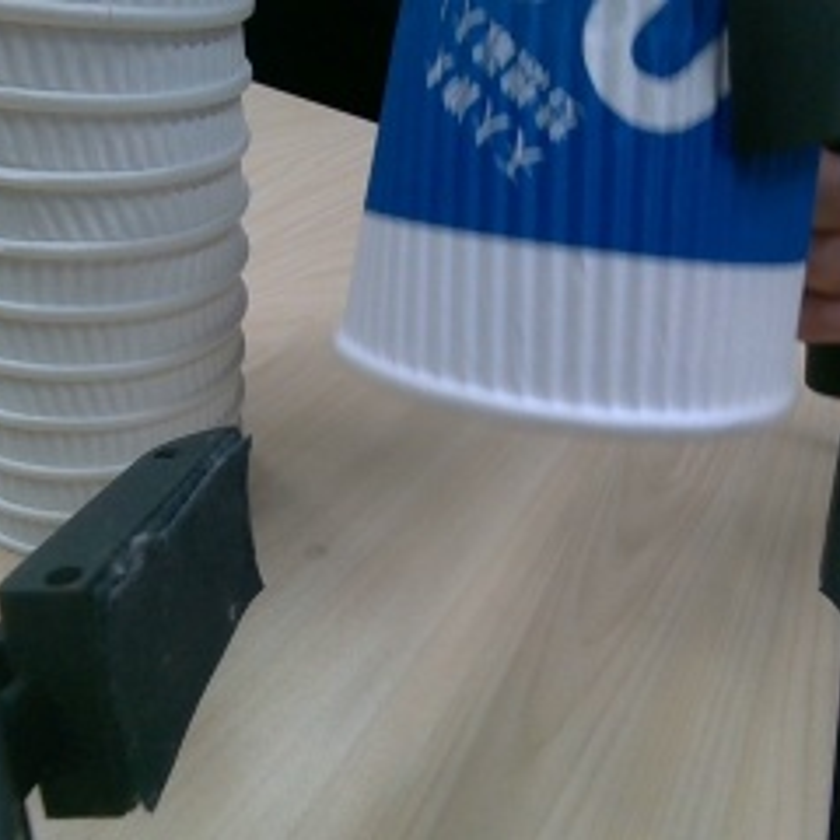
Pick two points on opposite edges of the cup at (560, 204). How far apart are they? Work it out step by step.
True span ~ 6.1 cm
Edges: (369, 186), (808, 228)
Span in the image = sqrt((808 - 369)**2 + (228 - 186)**2) = 441 px
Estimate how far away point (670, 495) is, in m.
0.278
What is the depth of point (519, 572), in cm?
23.1
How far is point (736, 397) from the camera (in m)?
0.102
